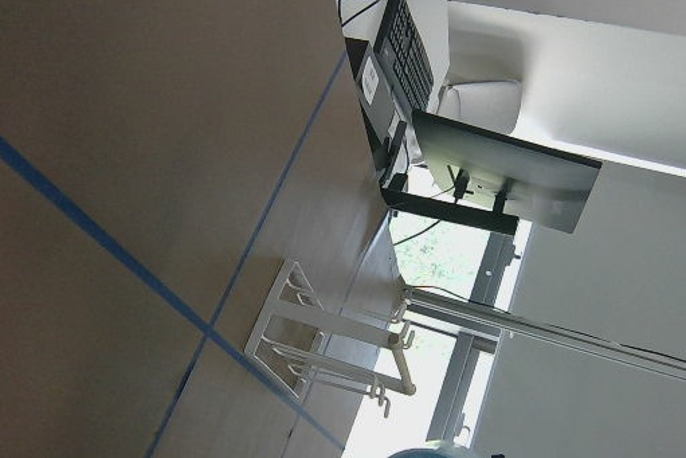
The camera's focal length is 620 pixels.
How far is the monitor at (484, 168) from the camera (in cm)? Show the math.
True size ≈ 31.3 cm
Edge pixels: (422, 150), (587, 198)
Apparent size = √((587 − 422)² + (198 − 150)²) = 172 px
Depth = focal length × true size ÷ apparent size = 620 × 31.3 ÷ 172 = 112.8 cm
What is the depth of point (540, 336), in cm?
138.5
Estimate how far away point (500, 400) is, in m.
2.46
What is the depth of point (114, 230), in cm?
47.7
